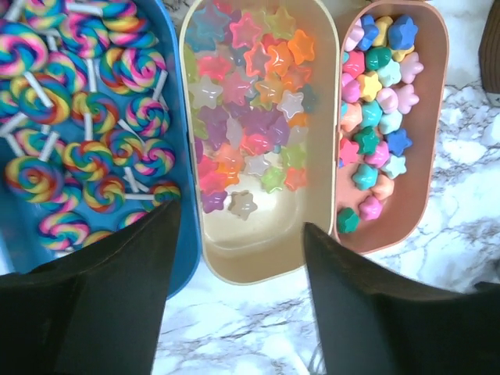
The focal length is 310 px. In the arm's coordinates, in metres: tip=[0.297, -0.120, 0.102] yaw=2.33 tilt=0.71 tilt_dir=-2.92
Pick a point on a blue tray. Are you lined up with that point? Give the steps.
Blue tray: pixel (21, 251)
Going straight down, the gripper lands at: (198, 190)
Gap right in the image: about -0.107 m
Gap up in the image: about -0.023 m
Image right, in the arm's axes = (cos(yaw), sin(yaw)) = (cos(2.33), sin(2.33)) = (-0.688, 0.725)
Image up, in the arm's axes = (-sin(yaw), cos(yaw)) = (-0.725, -0.688)
Move = gap right * image right + gap up * image up = -0.107 * (-0.688, 0.725) + (-0.023) * (-0.725, -0.688) = (0.090, -0.062) m
New position = tip + move = (0.297, -0.120) + (0.090, -0.062) = (0.387, -0.182) m
Distance to move = sqrt(0.090^2 + (-0.062)^2) = 0.109 m
Lined up (within 0.02 m)? 0.109 >= 0.02, so no
